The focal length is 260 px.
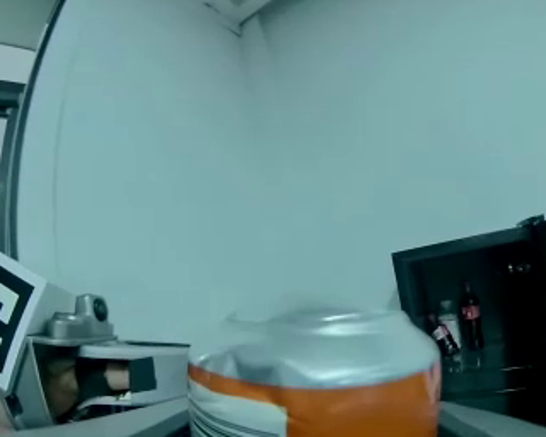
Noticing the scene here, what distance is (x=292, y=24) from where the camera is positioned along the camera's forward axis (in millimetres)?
1432

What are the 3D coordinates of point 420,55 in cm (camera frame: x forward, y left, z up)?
(99.9, -63.7, 78.3)

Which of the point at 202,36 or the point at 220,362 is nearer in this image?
the point at 220,362

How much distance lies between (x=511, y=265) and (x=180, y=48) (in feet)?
5.174

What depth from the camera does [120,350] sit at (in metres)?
0.139

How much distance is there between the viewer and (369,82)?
112.9 cm

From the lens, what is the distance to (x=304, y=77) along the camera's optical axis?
1.328 meters

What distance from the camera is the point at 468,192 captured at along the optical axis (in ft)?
2.771

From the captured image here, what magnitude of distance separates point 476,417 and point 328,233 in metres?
1.121

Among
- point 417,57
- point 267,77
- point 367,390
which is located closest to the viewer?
point 367,390

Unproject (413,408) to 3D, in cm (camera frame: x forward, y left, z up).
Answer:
(5.2, -3.8, -5.2)

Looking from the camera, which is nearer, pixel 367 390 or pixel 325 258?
pixel 367 390

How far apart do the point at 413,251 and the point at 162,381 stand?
0.628m

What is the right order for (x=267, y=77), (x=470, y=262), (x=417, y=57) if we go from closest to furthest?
1. (x=470, y=262)
2. (x=417, y=57)
3. (x=267, y=77)

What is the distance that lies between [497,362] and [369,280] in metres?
0.605

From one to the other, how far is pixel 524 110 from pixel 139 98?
1.483 m

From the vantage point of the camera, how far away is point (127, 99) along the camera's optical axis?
2.885ft

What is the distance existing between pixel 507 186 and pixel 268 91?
126.1 cm

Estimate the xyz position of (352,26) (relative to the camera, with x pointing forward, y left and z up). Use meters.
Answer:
(1.214, -0.376, 1.043)

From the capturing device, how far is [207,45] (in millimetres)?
1297

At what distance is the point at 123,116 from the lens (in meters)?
0.853

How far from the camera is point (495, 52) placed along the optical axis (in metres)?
0.800

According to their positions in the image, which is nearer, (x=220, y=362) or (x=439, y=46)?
(x=220, y=362)
